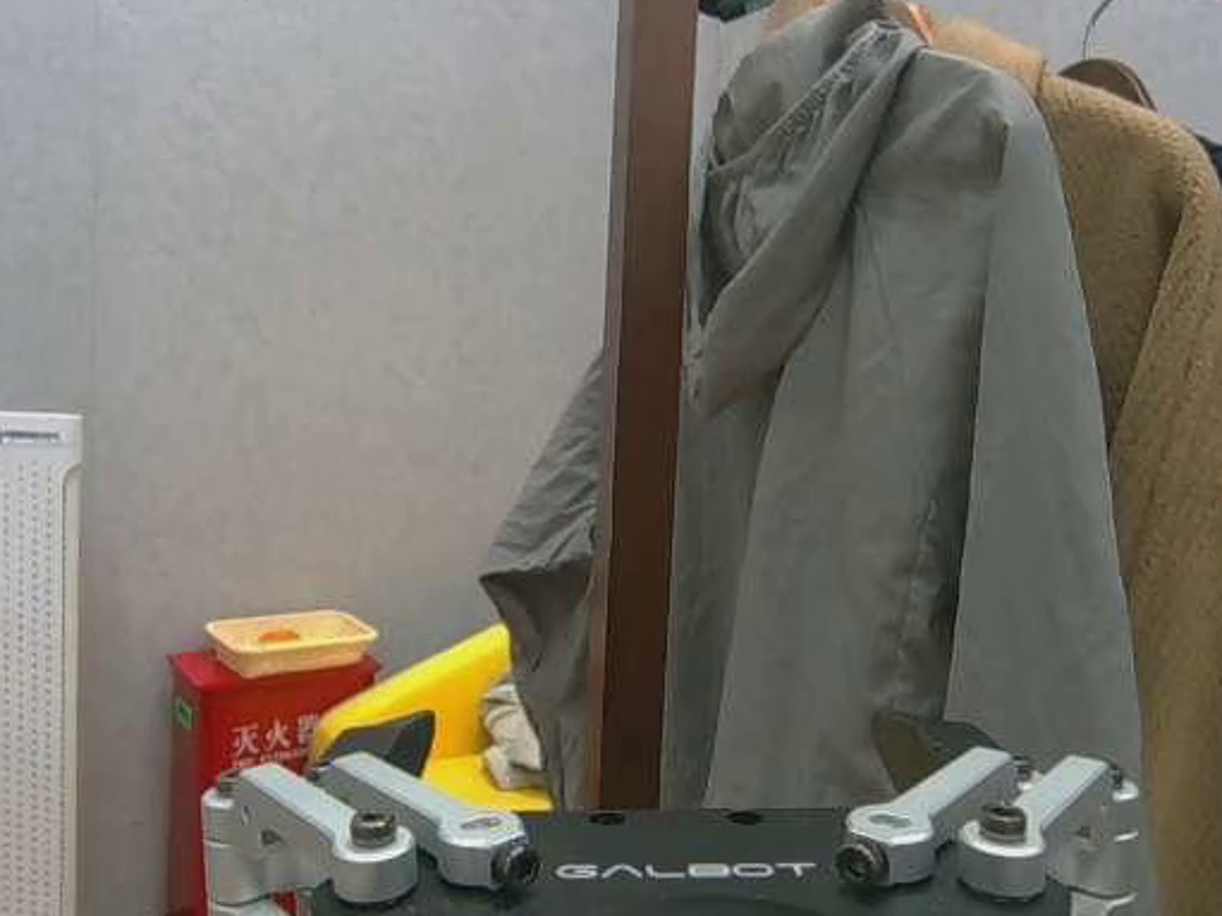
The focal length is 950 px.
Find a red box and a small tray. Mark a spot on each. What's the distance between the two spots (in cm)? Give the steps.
Red box: at (233, 721), depth ≈ 168.0 cm
Small tray: at (307, 642), depth ≈ 175.9 cm
Offset in the image plane ≈ 16.9 cm
Depth offset = 175.9 - 168.0 = 7.9 cm
Total distance = √(offset in the image plane² + depth offset²) = √(16.9² + 7.9²) = 18.7 cm
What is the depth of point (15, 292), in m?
1.62
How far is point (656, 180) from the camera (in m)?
0.50
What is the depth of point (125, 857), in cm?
180.3
